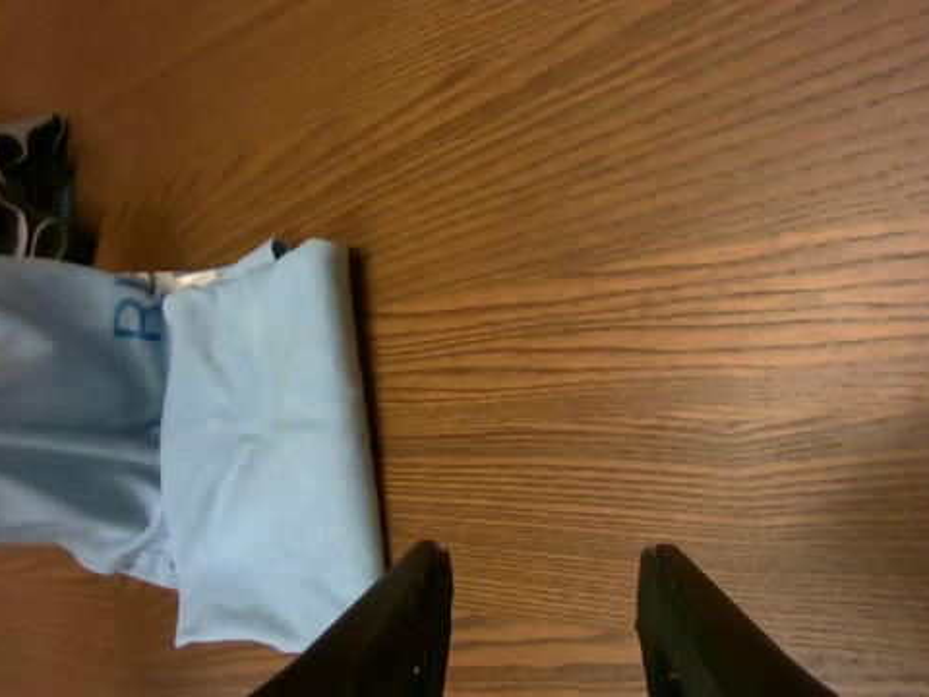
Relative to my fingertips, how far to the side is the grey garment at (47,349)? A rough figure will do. Left by 30 cm
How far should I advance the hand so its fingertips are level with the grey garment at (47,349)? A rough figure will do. Around 26 cm
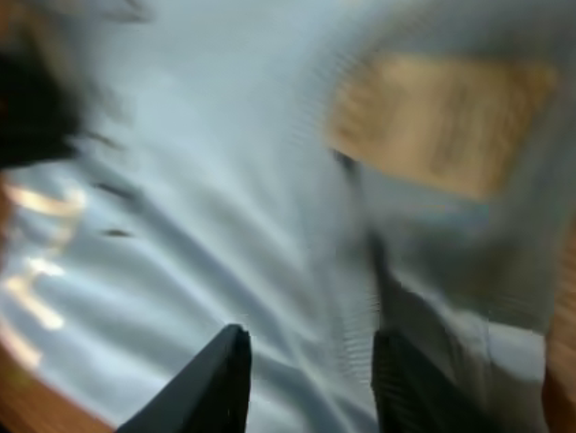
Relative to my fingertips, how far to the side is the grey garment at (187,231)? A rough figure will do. Left by 4 cm
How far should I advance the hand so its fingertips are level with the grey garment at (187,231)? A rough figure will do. Around 6 cm
